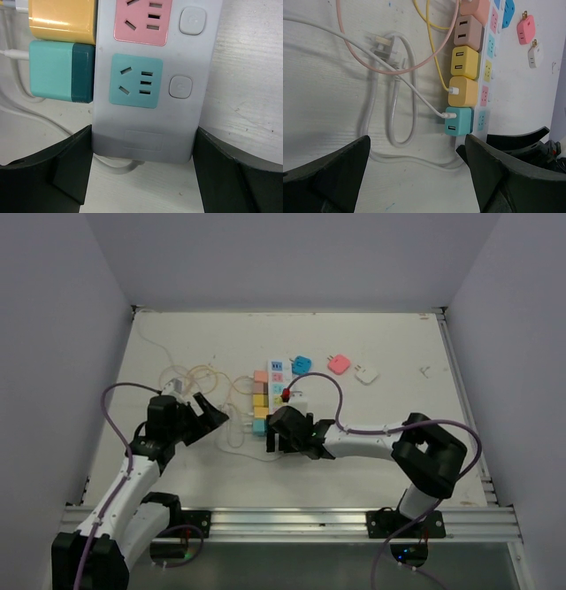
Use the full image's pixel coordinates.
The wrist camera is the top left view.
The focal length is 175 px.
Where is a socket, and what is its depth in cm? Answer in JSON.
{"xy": [150, 66], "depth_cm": 10.9}
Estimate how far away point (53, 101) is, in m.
0.19
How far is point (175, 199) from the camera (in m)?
0.18
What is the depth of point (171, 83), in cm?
11.2
